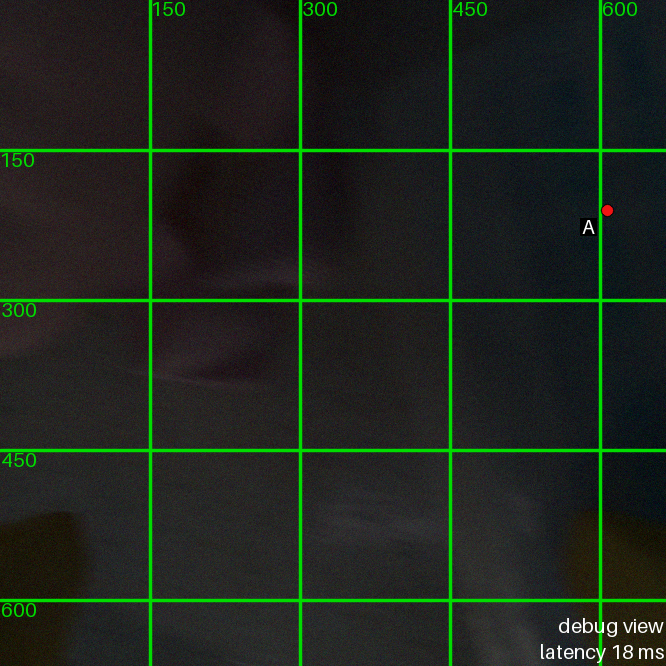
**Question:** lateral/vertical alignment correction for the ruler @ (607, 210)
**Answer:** That's 5 cm right and 5 cm up.

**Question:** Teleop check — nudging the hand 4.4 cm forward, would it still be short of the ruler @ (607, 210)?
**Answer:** no

